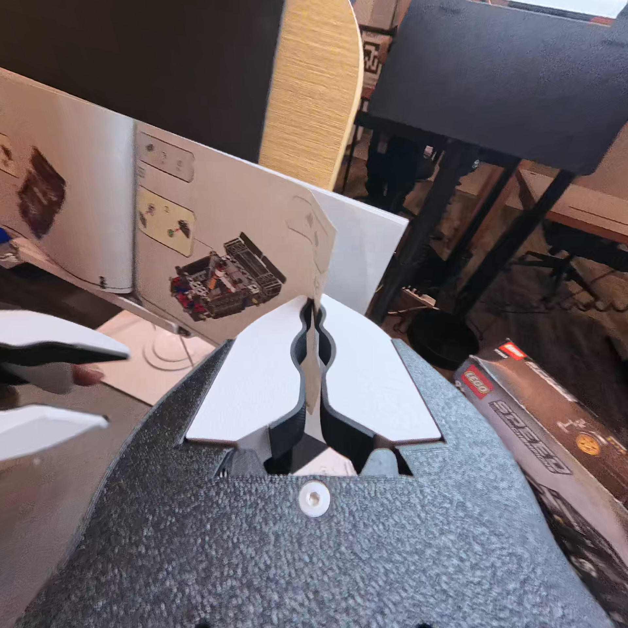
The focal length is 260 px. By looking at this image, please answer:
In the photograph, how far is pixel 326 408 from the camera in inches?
2.79

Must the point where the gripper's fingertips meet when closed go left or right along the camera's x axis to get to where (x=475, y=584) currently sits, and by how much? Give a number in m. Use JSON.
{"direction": "right", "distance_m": 0.025}

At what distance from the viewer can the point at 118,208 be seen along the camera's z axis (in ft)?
0.618

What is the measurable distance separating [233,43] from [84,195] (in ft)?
0.441

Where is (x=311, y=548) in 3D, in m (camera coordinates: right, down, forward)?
(0.000, 0.039, 0.043)

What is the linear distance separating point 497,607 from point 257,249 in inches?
6.32

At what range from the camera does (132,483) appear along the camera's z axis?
55mm

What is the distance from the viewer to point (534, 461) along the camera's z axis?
24.5cm

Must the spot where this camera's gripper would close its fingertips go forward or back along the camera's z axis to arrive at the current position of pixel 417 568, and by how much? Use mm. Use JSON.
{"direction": "back", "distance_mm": 103}

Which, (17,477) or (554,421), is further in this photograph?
(17,477)

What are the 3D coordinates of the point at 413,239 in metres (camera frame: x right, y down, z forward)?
(0.117, -0.087, 0.307)

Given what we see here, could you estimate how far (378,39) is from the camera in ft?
5.814

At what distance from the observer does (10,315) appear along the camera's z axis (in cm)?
13.2

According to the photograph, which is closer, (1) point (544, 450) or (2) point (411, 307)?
(1) point (544, 450)

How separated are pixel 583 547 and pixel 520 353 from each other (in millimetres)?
168

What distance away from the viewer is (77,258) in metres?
0.200

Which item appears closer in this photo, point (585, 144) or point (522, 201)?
point (585, 144)

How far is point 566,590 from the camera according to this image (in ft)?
0.138

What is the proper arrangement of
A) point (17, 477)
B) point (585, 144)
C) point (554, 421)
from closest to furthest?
point (585, 144), point (554, 421), point (17, 477)

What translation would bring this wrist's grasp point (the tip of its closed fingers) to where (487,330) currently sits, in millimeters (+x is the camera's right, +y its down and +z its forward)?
(1085, 110, 1507)

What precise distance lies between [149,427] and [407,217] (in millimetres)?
2779

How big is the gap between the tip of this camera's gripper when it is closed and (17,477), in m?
0.345

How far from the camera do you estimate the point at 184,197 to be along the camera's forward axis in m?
0.166

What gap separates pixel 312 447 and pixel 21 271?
0.540 metres

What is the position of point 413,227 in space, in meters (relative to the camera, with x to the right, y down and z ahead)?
(0.115, -0.100, 0.304)

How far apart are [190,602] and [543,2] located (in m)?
0.313

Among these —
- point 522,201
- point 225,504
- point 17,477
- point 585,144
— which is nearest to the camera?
point 225,504
